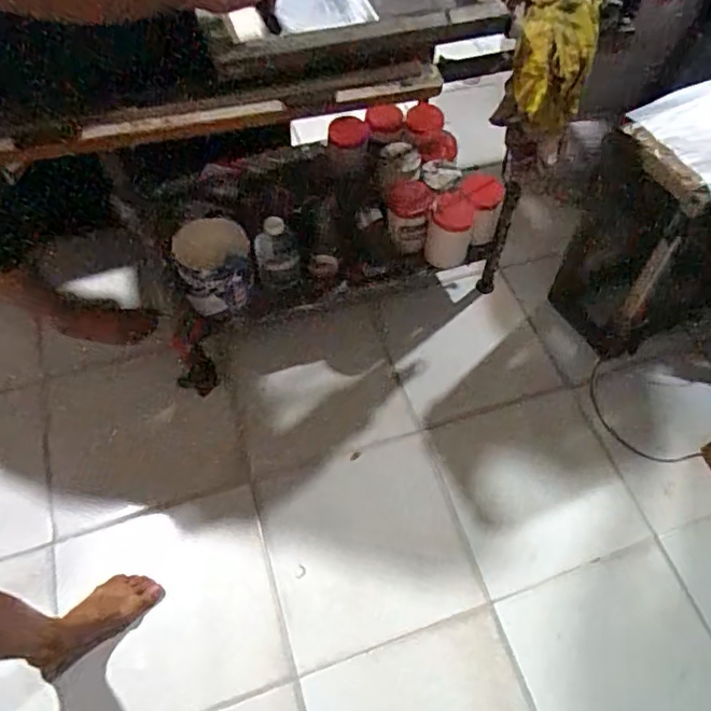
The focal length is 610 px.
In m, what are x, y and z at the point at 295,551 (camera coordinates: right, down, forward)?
(-0.124, 0.413, 1.318)

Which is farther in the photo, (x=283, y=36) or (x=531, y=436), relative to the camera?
(x=531, y=436)

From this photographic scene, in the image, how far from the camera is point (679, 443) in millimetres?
1453

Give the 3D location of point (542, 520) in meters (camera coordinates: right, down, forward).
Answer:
(0.425, 0.374, 1.365)

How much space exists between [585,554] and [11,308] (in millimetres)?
1528

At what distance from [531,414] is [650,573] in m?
0.442

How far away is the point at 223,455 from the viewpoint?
4.831 ft

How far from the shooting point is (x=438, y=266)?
4.980 feet

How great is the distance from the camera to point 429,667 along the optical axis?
3.907 ft

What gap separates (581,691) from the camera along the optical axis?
1.188 metres

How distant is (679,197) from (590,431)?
2.065ft

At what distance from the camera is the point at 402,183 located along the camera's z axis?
1.460 metres

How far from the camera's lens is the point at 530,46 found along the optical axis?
1007 millimetres

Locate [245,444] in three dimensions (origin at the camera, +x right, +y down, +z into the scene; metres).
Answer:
(-0.258, 0.209, 1.476)

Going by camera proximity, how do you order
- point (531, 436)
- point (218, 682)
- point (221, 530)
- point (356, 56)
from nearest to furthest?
point (356, 56)
point (218, 682)
point (221, 530)
point (531, 436)

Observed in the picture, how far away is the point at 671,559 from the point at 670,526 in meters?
0.076

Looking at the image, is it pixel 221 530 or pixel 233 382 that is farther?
pixel 233 382

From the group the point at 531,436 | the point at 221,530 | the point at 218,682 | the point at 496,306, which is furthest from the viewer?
the point at 496,306

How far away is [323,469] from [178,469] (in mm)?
347

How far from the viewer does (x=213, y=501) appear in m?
1.391

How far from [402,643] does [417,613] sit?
0.212ft

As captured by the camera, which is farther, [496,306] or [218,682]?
[496,306]

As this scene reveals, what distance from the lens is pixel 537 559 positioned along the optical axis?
4.298 ft
